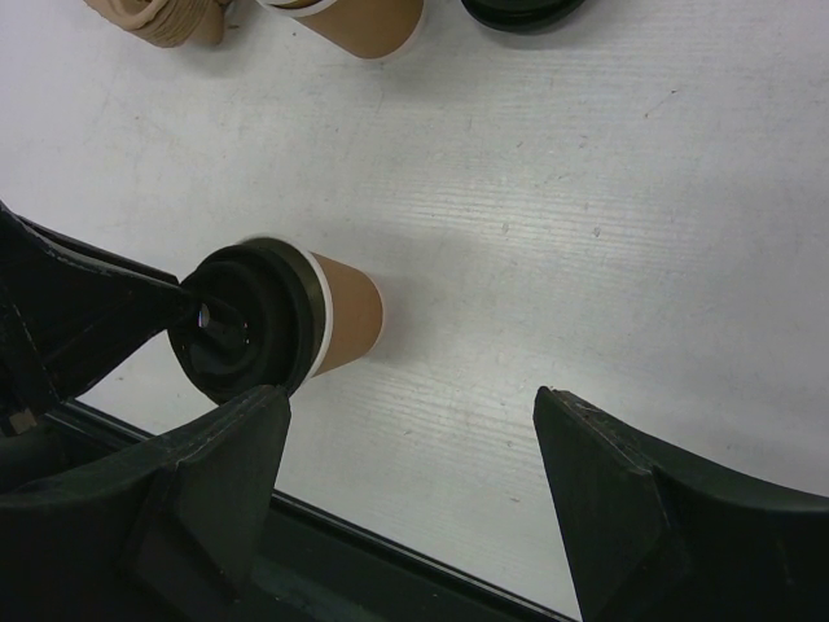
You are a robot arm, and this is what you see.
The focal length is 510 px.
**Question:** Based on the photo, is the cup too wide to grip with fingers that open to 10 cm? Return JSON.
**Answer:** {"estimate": false}

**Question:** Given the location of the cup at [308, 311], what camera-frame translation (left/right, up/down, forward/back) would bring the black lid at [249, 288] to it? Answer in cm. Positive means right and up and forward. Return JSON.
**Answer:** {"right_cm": 2.9, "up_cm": -1.1, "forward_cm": 0.3}

